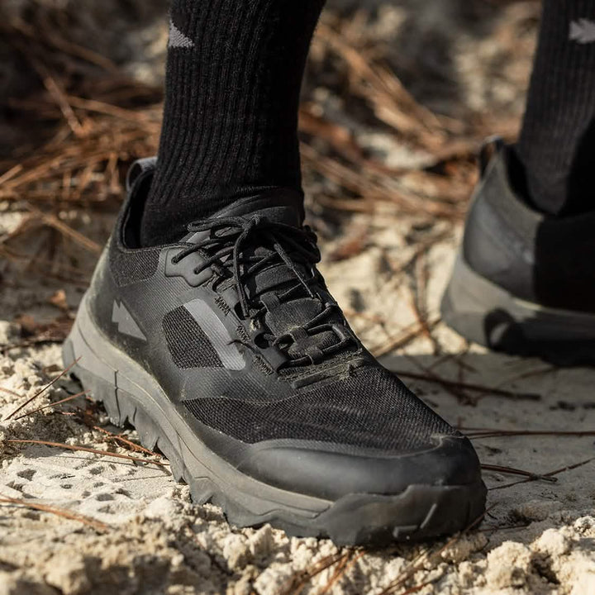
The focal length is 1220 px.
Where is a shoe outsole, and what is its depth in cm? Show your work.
Location: (241, 487)
Opposite edges: (66, 362), (466, 527)
Size in the image = sqrt((466 - 66)^2 + (527 - 362)^2) = 433 px
Actual size: about 21.7 cm
Distance from the camera = focal length * actual size / size in the image = 1220 * 21.7 / 433 = 61.1 cm
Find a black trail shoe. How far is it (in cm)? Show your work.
Location: (265, 382)
Opposite edges: (107, 249), (454, 530)
Size in the image = sqrt((454 - 107)^2 + (530 - 249)^2) = 447 px
Actual size: about 23.5 cm
Distance from the camera = focal length * actual size / size in the image = 1220 * 23.5 / 447 = 64.1 cm
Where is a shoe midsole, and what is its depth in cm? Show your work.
Location: (171, 419)
Opposite edges: (69, 335), (312, 516)
Size in the image = sqrt((312 - 69)^2 + (516 - 335)^2) = 303 px
Actual size: about 16.9 cm
Distance from the camera = focal length * actual size / size in the image = 1220 * 16.9 / 303 = 68.0 cm
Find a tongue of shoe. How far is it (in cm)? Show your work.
Location: (280, 272)
Opposite edges: (249, 197), (320, 356)
Size in the image = sqrt((320 - 249)^2 + (356 - 197)^2) = 174 px
Actual size: about 9.5 cm
Distance from the camera = focal length * actual size / size in the image = 1220 * 9.5 / 174 = 66.6 cm
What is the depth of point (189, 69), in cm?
67.7
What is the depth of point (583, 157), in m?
0.89
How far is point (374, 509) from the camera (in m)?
0.58
